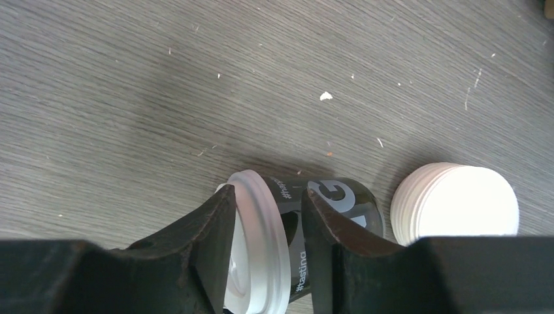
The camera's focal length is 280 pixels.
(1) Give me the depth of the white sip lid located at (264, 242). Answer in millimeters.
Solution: 141
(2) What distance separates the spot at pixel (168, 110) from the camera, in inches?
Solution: 7.5
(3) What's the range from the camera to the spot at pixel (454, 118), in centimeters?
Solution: 25.9
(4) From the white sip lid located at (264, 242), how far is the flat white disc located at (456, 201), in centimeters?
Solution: 16.3
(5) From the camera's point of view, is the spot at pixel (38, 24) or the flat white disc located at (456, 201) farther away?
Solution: flat white disc located at (456, 201)
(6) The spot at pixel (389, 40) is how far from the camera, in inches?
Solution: 8.9
